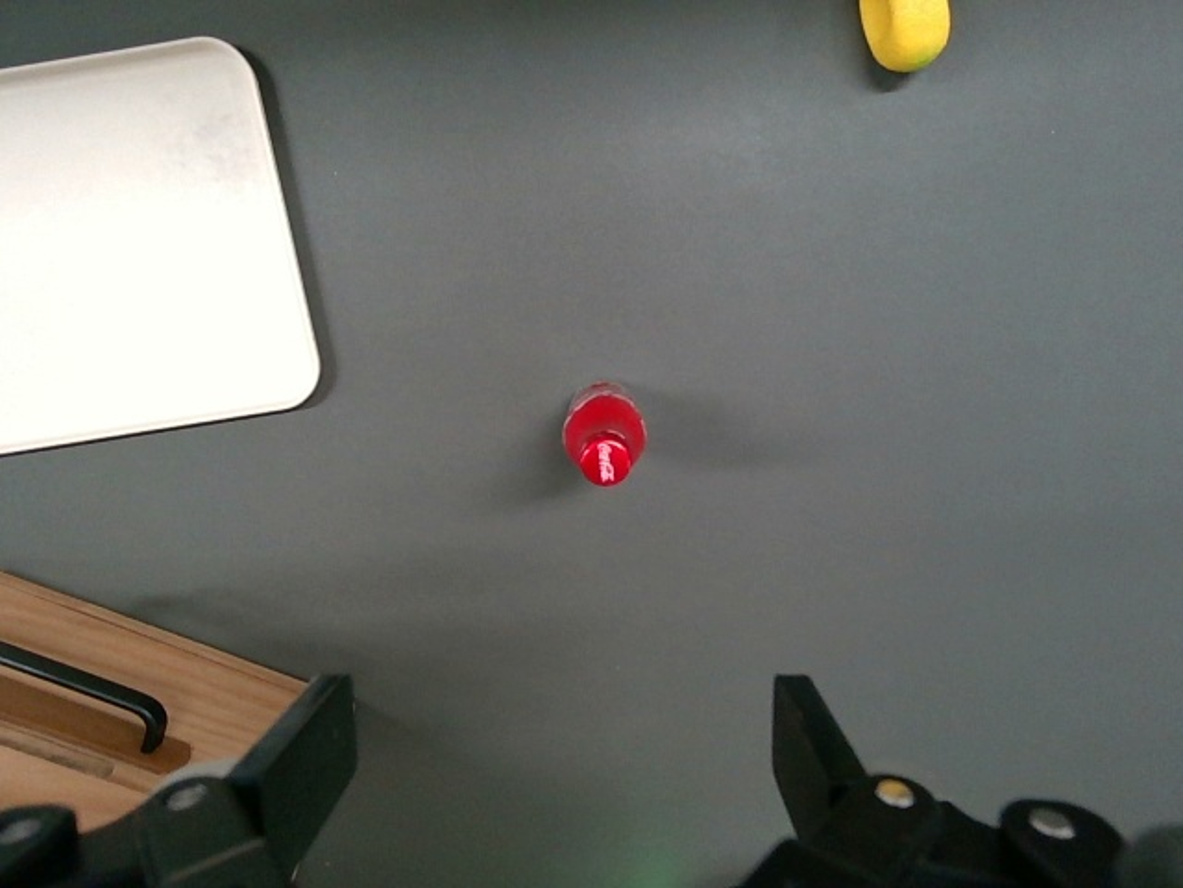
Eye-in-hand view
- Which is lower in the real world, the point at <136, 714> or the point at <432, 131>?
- The point at <432, 131>
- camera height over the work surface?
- 561 mm
